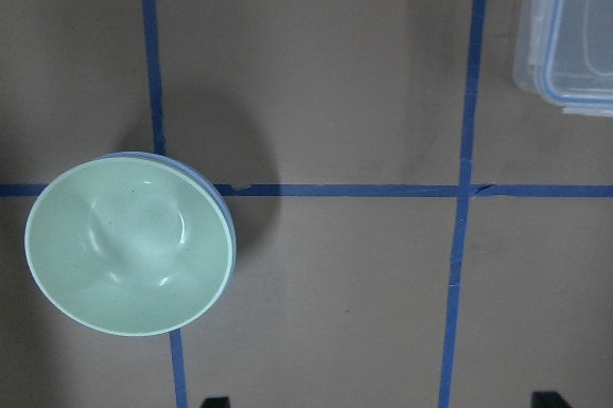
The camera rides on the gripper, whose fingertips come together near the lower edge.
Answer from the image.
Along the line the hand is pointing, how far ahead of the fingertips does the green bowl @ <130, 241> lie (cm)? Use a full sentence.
In the gripper's forward direction, the gap from the tips to the green bowl @ <130, 241> measures 24.4 cm.
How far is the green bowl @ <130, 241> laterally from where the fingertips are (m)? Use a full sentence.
The horizontal offset in the image from the tool tip to the green bowl @ <130, 241> is 0.184 m left.
